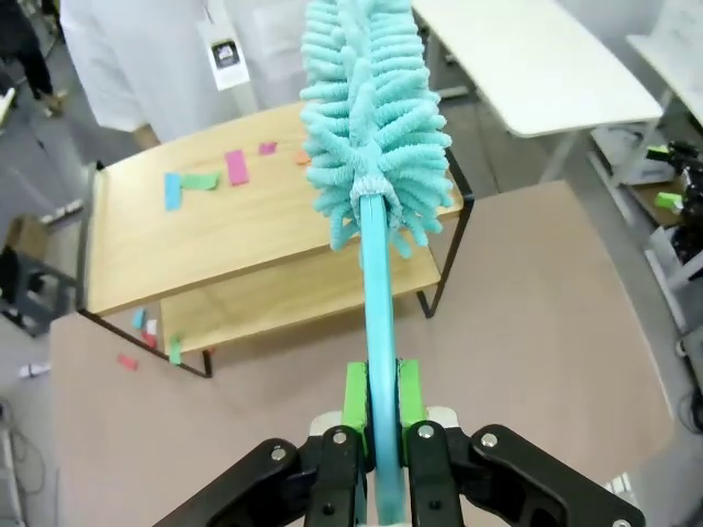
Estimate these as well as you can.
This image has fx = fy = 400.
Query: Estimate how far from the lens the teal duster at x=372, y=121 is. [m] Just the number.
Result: 0.148
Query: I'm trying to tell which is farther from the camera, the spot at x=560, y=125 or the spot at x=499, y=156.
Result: spot at x=499, y=156
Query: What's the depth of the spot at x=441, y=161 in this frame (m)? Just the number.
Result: 0.154
